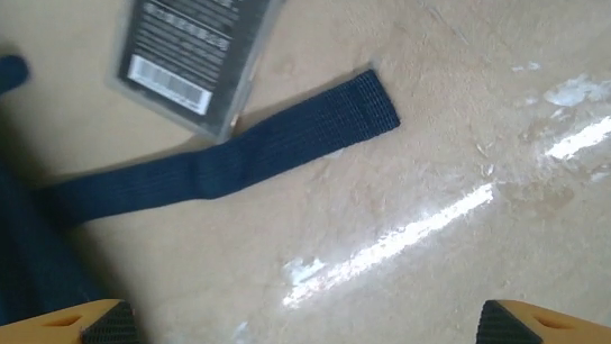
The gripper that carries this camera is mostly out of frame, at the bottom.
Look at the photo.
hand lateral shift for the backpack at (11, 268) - Left: 12.4 cm
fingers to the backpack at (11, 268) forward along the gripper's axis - 7.3 cm
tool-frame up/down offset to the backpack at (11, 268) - Down: 4.5 cm
